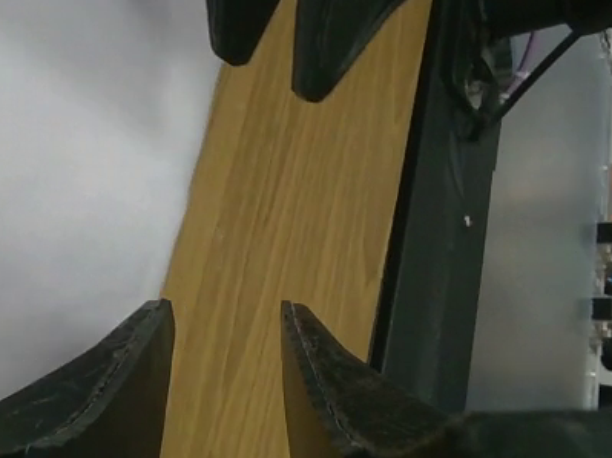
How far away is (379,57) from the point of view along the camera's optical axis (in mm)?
371

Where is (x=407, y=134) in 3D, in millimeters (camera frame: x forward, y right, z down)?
(397, 64, -61)

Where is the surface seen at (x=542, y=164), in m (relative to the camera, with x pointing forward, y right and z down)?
(0.634, 0.238, -0.065)

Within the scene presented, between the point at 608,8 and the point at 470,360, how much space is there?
0.853ft

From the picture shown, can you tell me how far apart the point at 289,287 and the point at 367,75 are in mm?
145

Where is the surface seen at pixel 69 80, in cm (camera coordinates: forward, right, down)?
(19.3, -7.8, -4.9)

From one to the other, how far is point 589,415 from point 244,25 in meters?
0.147

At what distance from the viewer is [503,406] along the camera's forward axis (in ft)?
1.665

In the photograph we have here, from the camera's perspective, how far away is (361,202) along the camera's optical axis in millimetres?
344

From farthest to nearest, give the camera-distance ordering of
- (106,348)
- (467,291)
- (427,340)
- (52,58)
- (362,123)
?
(467,291), (427,340), (362,123), (52,58), (106,348)

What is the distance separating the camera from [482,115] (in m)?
0.483

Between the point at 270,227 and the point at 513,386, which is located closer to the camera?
the point at 270,227

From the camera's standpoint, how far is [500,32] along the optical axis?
19.09 inches

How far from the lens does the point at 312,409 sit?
85 millimetres

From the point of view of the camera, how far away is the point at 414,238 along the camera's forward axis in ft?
1.289

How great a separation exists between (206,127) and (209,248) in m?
0.050

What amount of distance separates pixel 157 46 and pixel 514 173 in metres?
0.413

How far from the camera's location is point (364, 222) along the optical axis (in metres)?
0.346

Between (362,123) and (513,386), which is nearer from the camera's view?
(362,123)

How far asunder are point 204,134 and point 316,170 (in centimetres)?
8.1

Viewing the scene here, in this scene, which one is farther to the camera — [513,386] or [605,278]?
[605,278]

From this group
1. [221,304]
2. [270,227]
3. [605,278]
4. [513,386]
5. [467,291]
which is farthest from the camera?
[605,278]

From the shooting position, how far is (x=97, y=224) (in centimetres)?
19.9
